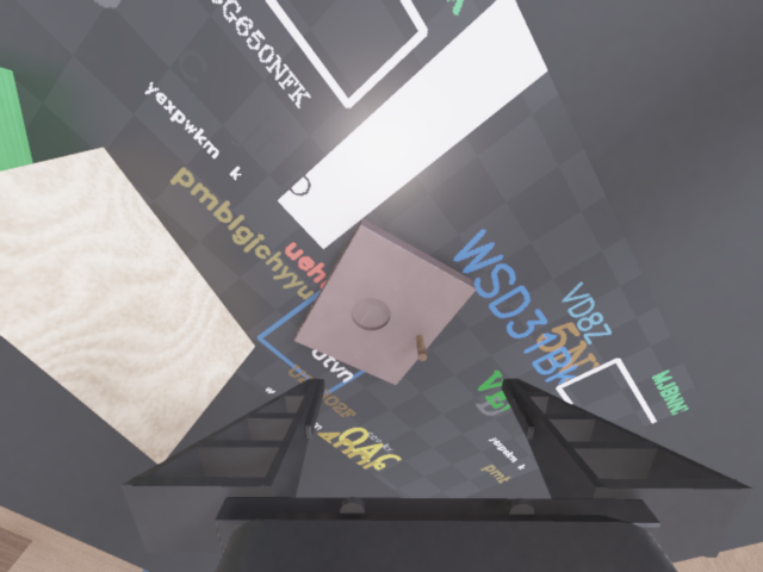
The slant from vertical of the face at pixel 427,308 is 90°.
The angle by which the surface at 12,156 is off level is 90°.
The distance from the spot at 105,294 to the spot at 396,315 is 165 millimetres.
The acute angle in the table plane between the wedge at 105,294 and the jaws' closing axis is 68°.
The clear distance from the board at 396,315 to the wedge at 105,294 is 40 millimetres.
